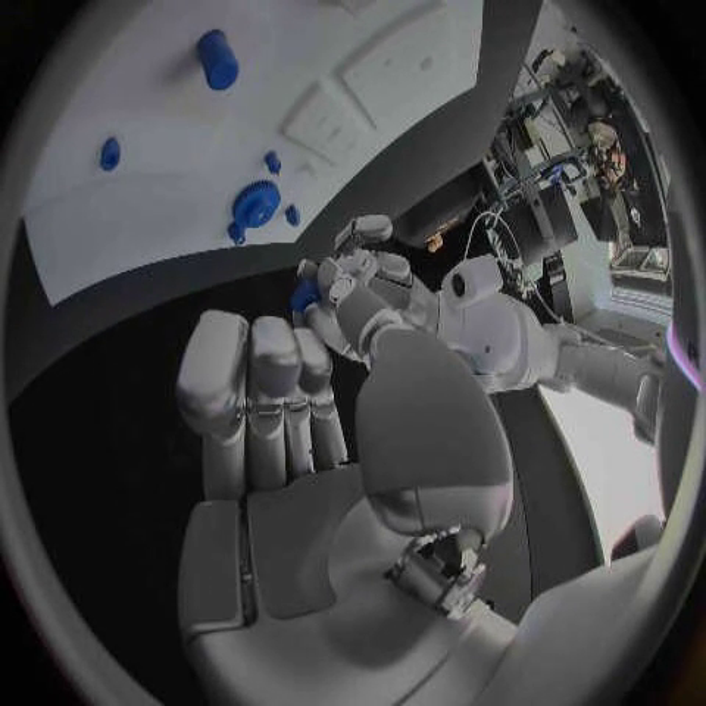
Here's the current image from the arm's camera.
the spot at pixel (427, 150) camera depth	283 mm
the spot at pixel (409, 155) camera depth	281 mm
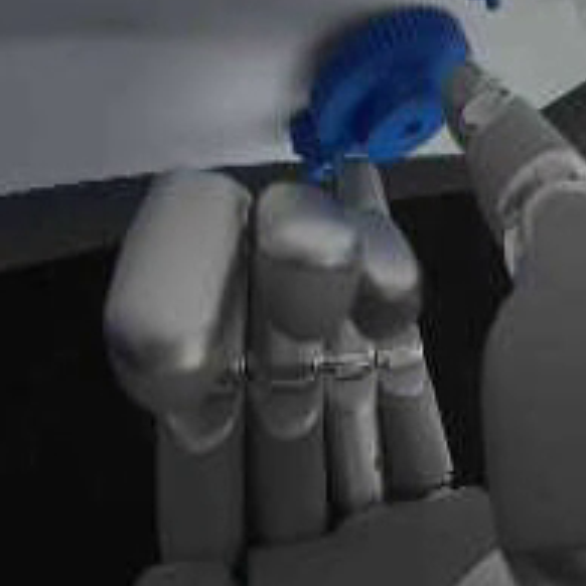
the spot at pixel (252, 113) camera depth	152 mm
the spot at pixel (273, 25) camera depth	109 mm
